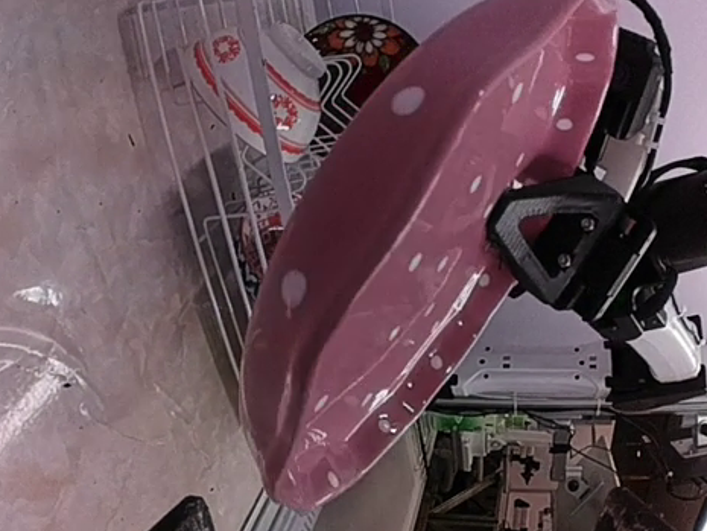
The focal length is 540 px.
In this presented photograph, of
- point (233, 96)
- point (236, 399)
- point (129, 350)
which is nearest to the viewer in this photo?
point (233, 96)

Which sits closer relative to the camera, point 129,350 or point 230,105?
point 230,105

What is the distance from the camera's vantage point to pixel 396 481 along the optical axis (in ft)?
3.035

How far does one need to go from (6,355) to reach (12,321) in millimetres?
18

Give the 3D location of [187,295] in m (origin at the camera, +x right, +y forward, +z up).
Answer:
(-0.128, 0.402, -0.023)

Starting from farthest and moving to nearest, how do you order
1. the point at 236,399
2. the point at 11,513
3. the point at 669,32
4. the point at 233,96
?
the point at 669,32 → the point at 236,399 → the point at 233,96 → the point at 11,513

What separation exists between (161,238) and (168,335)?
7.1 centimetres

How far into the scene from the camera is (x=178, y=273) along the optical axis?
39.3 centimetres

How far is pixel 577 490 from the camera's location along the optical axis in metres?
0.985

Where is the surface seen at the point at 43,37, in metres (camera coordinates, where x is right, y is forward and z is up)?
(-0.183, 0.258, 0.130)

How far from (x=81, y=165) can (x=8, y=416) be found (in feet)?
0.500

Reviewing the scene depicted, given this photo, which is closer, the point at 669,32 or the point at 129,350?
the point at 129,350

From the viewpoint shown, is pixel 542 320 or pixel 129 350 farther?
pixel 542 320

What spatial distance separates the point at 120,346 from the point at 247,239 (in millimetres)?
121

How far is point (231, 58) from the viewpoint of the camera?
0.312 meters

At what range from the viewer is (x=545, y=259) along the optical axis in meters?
0.244

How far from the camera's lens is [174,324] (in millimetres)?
386

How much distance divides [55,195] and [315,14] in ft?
1.475

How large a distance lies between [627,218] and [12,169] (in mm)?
325

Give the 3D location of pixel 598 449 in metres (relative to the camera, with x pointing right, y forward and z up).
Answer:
(0.501, 0.990, -0.386)

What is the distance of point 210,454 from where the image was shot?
0.421 m

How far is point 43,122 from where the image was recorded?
26.7 cm

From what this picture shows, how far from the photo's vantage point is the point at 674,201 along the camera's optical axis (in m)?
0.288
